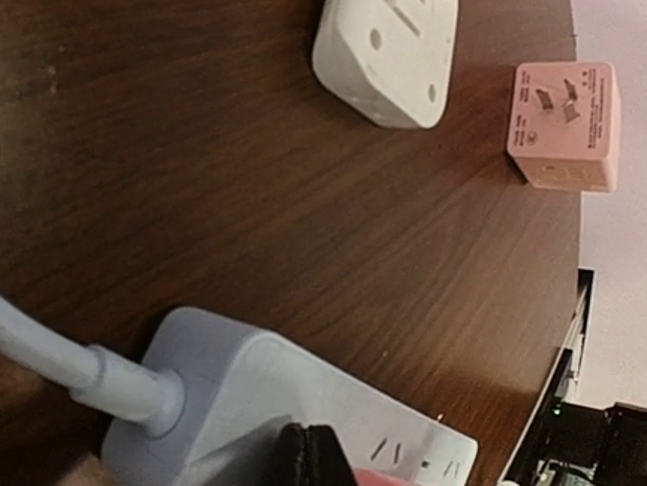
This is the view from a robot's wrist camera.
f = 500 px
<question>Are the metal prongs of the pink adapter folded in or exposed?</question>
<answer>The metal prongs are exposed on the face of the adapter.</answer>
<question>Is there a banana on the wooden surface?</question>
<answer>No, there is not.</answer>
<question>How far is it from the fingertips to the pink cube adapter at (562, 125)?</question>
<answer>8.9in</answer>
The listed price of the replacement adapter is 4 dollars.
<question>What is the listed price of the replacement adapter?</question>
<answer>4 dollars.</answer>
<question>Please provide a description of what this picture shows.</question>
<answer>The picture shows a dark wooden surface holding a pale power strip with a thick cord, a white plug adapter and a pink cube-shaped adapter, with dark equipment in the background.</answer>
